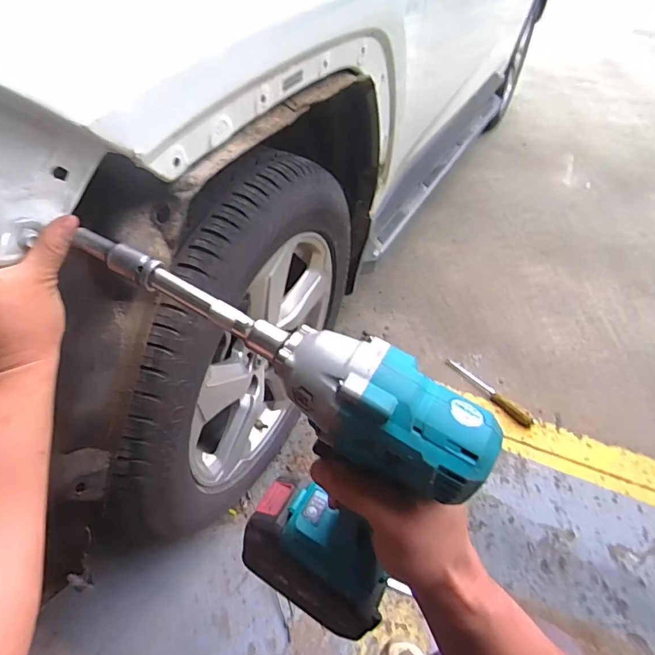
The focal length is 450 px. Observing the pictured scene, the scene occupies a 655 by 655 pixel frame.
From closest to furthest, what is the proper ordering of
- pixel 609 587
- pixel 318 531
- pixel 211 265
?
pixel 318 531, pixel 211 265, pixel 609 587

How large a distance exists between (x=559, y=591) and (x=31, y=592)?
1.045m

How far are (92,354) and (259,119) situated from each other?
31.4 cm

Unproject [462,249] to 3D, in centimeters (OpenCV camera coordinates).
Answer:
(47.9, -29.9, 177.2)

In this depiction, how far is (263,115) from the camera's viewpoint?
0.496 m

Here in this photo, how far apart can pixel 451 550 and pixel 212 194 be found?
1.513ft

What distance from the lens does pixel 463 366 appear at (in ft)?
4.542

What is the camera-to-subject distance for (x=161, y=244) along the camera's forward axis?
0.401 m

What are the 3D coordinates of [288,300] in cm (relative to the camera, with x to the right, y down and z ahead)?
(-8.4, -5.7, 89.7)

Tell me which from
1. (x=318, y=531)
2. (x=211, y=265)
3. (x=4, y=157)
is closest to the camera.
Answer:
(x=4, y=157)

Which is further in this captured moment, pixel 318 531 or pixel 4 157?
pixel 318 531

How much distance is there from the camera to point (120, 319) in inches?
16.21

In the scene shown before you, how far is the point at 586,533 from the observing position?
3.539ft

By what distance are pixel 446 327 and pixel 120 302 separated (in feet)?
4.008

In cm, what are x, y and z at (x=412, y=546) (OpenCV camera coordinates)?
(4.5, 12.3, 27.5)

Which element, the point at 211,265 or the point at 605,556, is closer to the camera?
the point at 211,265

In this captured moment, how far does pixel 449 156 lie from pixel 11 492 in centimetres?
178.6

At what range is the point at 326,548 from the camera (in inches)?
13.77

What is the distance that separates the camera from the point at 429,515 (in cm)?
27.7

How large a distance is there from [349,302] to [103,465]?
1.107 metres

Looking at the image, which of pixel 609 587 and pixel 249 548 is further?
pixel 609 587

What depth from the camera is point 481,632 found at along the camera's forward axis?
0.292m

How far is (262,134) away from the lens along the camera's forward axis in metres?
0.489
